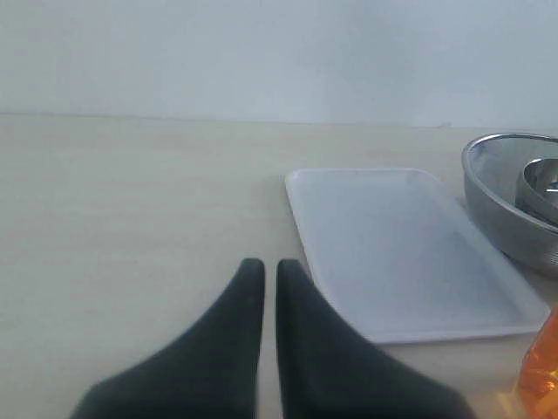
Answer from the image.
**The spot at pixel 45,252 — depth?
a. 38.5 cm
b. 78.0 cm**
a. 38.5 cm

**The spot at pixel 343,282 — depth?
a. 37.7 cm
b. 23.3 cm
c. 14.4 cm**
a. 37.7 cm

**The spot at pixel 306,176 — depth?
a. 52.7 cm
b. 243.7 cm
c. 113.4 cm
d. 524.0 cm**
a. 52.7 cm

